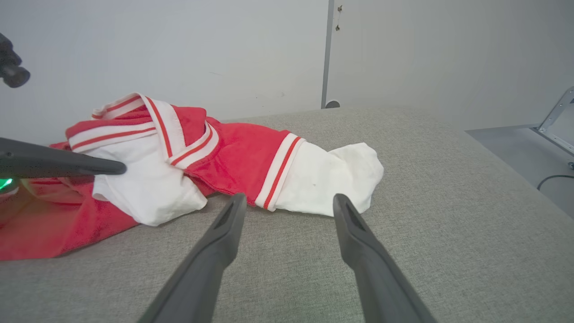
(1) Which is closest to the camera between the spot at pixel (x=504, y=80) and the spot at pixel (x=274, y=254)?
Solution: Closer: the spot at pixel (x=274, y=254)
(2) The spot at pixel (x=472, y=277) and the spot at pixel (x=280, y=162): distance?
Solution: Somewhere around 17.6 centimeters.
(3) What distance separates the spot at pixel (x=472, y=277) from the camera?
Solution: I'd say 16.1 centimeters.
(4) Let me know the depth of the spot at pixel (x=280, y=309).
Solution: It's roughly 14.8 centimeters from the lens.
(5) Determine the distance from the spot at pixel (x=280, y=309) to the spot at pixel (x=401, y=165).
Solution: Roughly 20.4 centimeters in a straight line.
